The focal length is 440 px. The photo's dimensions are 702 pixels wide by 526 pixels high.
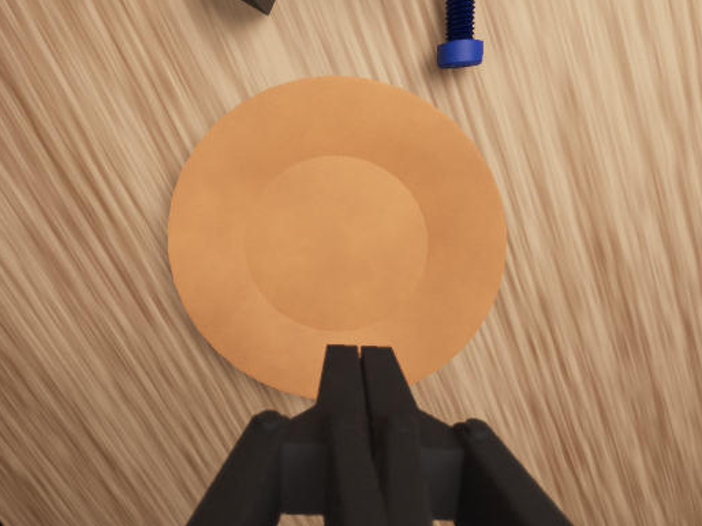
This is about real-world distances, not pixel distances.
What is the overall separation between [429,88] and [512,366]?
20.0cm

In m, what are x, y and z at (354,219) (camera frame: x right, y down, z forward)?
(0.001, -0.029, 0.285)

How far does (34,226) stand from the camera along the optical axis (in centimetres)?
29.1

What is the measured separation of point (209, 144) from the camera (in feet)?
0.839

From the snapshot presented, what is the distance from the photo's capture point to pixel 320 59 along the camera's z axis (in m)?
0.258

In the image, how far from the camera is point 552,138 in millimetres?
273

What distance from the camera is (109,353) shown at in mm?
323

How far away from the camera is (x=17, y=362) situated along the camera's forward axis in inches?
12.84

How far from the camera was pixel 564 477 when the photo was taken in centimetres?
35.6

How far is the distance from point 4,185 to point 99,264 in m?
0.078

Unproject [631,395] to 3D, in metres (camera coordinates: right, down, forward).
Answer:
(0.201, 0.095, 0.332)

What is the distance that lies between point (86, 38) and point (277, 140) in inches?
5.06

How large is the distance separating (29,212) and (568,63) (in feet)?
1.158

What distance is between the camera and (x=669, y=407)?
335 mm

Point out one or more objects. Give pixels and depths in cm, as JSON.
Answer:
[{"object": "bolt", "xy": [460, 22], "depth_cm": 23.5}, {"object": "plate", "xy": [336, 231], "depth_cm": 28.8}]
